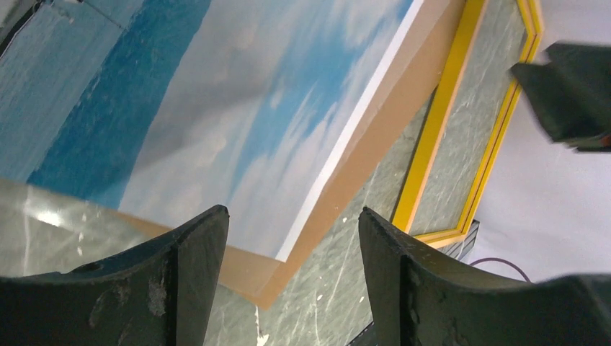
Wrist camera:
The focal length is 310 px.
The side of the gripper that the yellow strip at (467,30) is on is the right.
Counting only the direction the gripper points, the yellow strip at (467,30) is ahead of the jaw tips by 28.5 centimeters.
